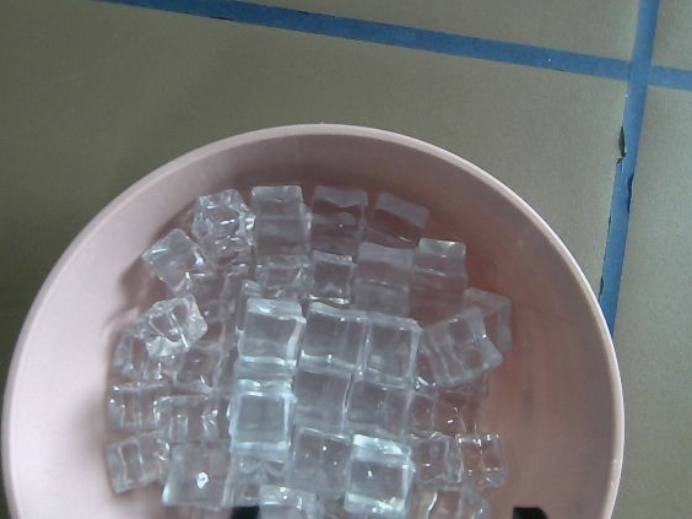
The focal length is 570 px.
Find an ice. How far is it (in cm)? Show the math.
Pixel: (379, 475)
Opposite edges: (347, 472), (411, 482)
Span in the image = sqrt((411 - 347)**2 + (482 - 472)**2) = 65 px
Actual span ~ 2.7 cm
Depth = focal length * actual span / span in the image = 570 * 2.7 / 65 = 23.7 cm
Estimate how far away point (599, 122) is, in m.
0.289
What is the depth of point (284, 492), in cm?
22.6
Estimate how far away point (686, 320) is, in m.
0.293
